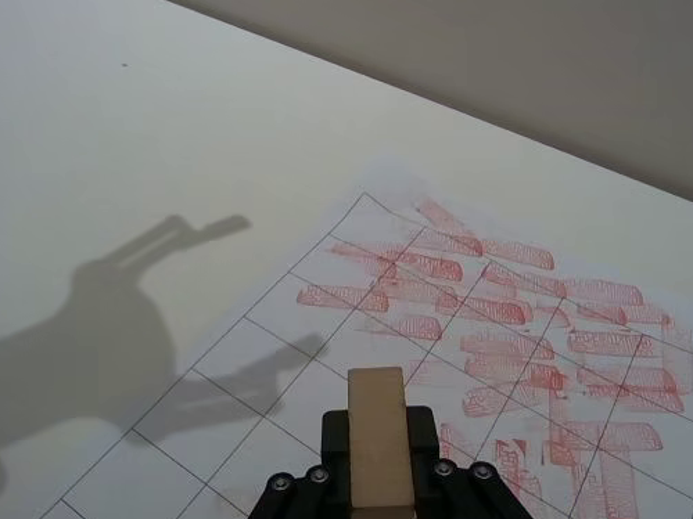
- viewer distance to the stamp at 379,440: 15.7 cm
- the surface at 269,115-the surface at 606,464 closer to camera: the surface at 606,464
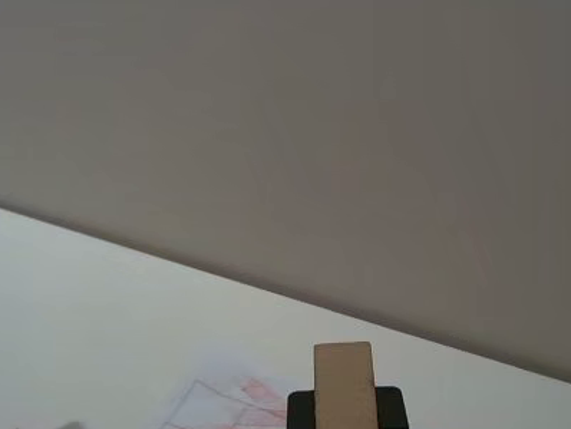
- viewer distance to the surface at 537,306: 35.5 cm
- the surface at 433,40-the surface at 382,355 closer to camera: the surface at 433,40
